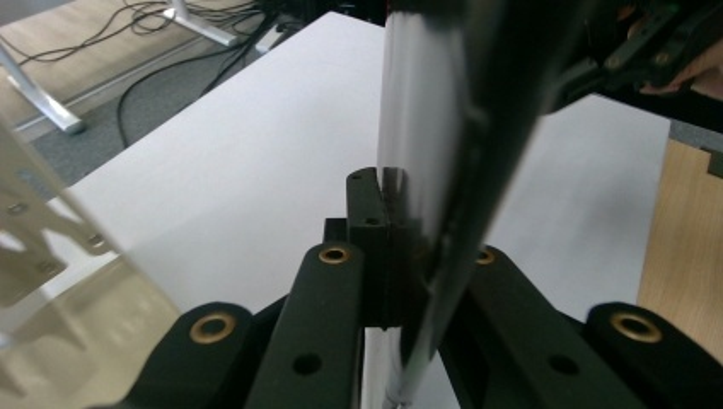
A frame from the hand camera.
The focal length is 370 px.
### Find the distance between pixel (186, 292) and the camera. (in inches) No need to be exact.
Around 12 inches.

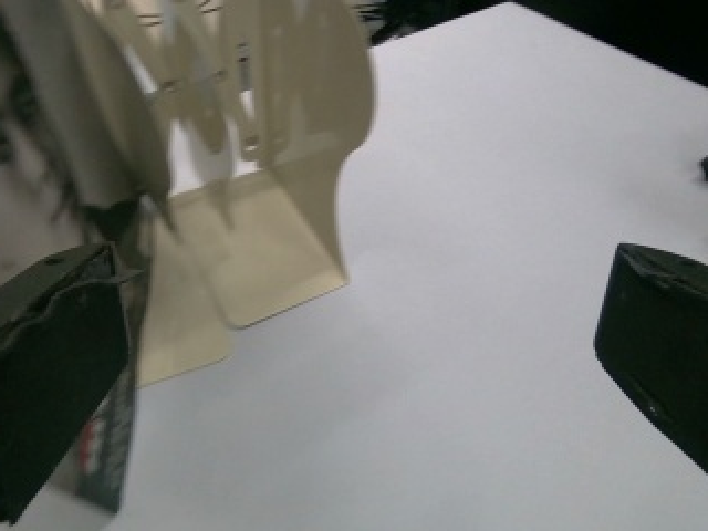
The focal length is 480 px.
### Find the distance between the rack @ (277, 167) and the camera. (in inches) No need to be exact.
Around 15 inches.

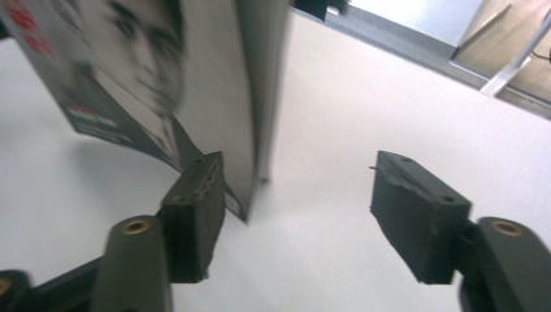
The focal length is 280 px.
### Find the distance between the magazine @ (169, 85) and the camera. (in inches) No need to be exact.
Around 7 inches.

